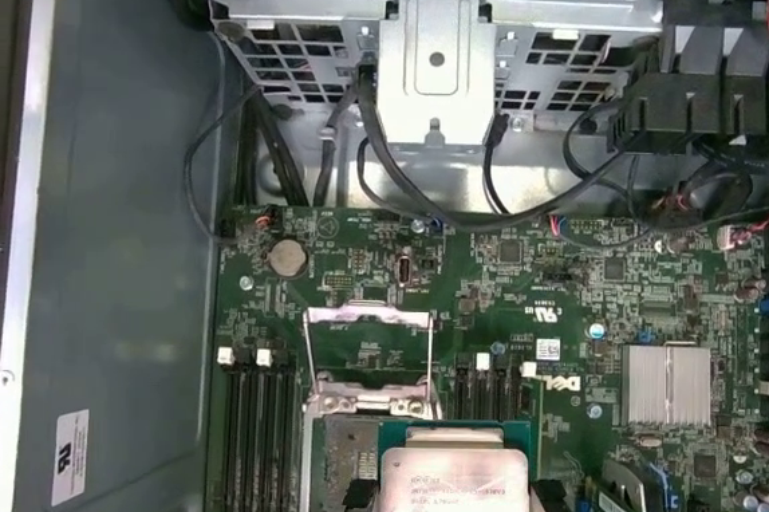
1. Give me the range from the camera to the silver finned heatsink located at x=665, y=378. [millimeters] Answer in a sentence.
Relative to the camera, the silver finned heatsink located at x=665, y=378 sits at a depth of 281 millimeters.
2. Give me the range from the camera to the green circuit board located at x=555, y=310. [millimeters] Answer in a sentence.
Relative to the camera, the green circuit board located at x=555, y=310 sits at a depth of 294 millimeters.
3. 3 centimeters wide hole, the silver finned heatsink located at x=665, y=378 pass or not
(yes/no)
No.
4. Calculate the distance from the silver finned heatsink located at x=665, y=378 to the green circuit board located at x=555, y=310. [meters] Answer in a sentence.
The vector from the silver finned heatsink located at x=665, y=378 to the green circuit board located at x=555, y=310 has a length of 0.067 meters.
